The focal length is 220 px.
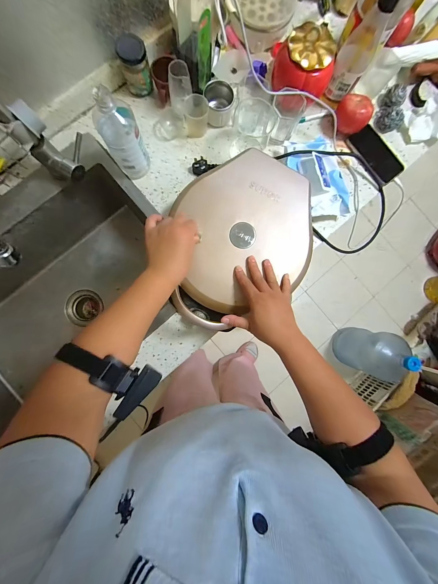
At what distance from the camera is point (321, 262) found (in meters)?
1.370

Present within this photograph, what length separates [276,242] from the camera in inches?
16.81

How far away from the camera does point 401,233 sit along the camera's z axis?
1.672m

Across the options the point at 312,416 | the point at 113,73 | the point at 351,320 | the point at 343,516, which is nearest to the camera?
the point at 343,516

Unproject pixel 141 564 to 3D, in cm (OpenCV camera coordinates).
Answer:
(-5.1, 18.0, 14.8)

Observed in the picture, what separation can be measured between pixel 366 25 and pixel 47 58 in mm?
612

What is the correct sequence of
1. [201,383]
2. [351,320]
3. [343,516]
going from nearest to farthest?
[343,516], [201,383], [351,320]

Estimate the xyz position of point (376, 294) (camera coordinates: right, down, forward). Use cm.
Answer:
(96.3, 1.7, 137.7)

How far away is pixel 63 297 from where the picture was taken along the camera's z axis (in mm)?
682

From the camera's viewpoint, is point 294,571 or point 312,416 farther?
point 312,416

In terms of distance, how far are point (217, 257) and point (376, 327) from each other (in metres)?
1.305

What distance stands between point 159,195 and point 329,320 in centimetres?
125.2

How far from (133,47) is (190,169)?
24.0 centimetres

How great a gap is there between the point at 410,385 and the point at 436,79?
1.151m

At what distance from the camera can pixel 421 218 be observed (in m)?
1.548

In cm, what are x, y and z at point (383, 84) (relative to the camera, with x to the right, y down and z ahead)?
(39.9, -50.2, 54.3)

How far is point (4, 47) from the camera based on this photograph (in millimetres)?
369

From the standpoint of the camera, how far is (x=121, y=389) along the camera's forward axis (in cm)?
28.5

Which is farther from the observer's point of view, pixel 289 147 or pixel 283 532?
pixel 289 147

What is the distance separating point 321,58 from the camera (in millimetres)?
453

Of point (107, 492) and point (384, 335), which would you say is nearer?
point (107, 492)

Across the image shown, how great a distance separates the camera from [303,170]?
0.524 m

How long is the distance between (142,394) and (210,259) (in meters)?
0.246
